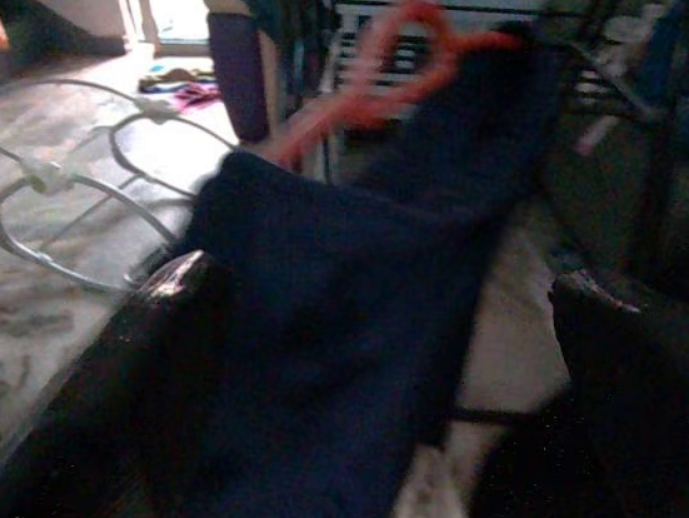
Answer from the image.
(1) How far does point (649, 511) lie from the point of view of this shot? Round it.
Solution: 7 centimeters
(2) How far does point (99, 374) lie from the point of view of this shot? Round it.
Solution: 6 centimeters
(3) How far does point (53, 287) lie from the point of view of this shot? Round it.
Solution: 114 centimeters
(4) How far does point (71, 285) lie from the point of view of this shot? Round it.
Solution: 114 centimeters
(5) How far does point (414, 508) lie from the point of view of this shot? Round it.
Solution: 80 centimeters
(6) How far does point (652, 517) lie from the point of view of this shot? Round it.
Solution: 7 centimeters
